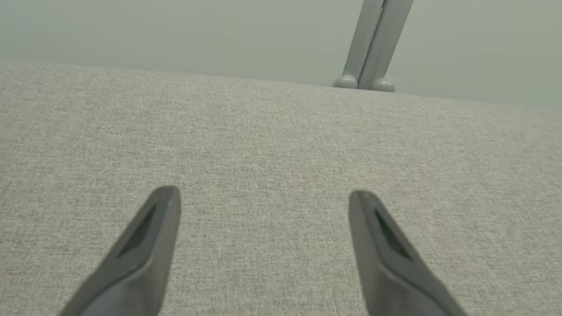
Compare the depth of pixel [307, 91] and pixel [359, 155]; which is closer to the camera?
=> pixel [359, 155]
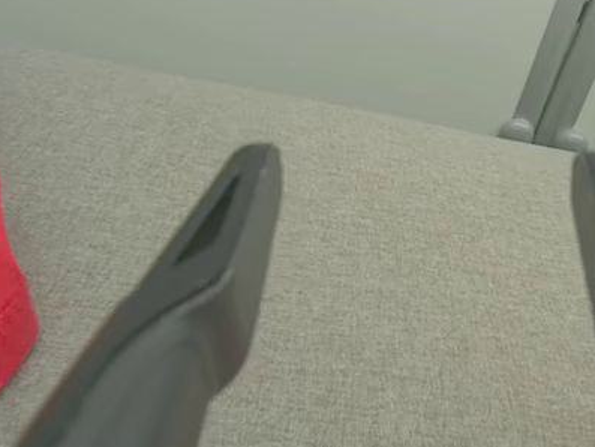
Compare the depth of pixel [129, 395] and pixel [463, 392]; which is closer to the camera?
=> pixel [129, 395]
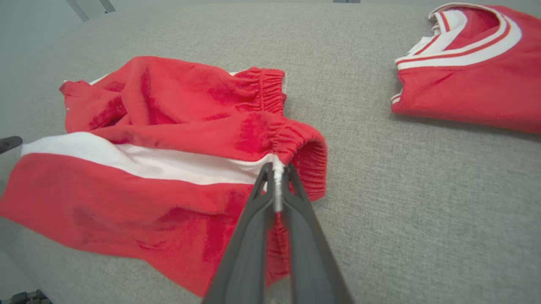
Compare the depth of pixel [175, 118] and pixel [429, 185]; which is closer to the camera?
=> pixel [429, 185]
